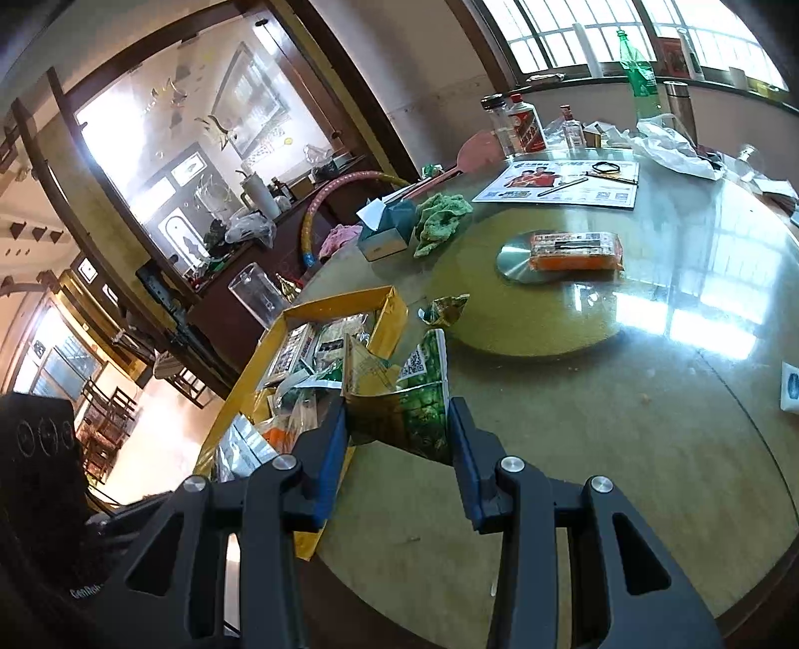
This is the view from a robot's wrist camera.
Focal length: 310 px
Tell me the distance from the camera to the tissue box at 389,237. 52.7 centimeters
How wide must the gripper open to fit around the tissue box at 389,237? 9.1 centimeters
